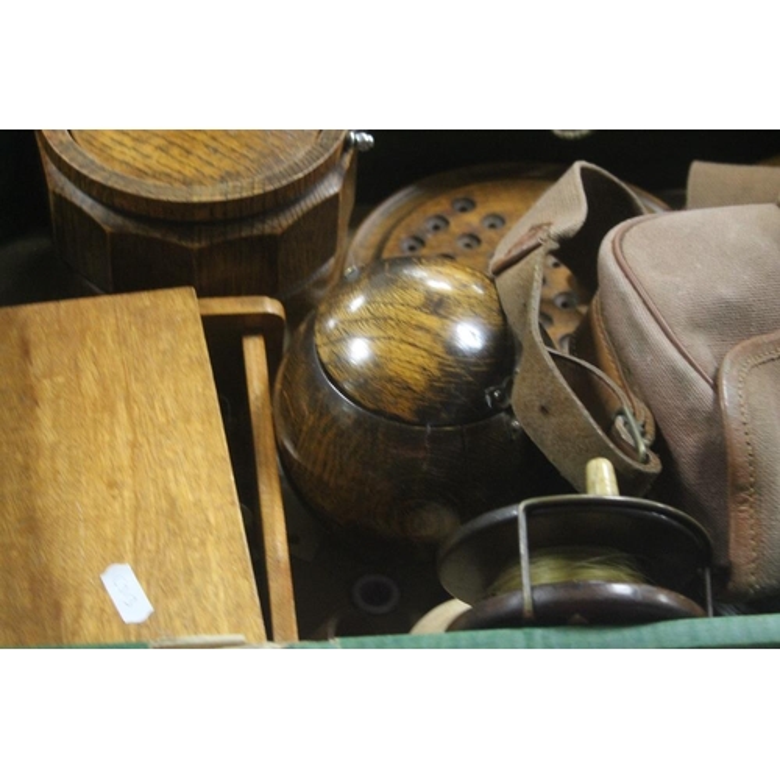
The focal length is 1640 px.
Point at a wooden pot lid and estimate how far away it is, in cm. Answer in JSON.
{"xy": [192, 167], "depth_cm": 79.3}
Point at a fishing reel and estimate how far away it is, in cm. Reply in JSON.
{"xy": [579, 562], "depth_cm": 64.0}
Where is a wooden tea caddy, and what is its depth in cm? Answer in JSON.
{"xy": [203, 208], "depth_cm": 78.0}
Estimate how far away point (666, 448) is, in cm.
69.6
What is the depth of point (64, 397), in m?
0.716
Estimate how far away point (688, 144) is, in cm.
99.3
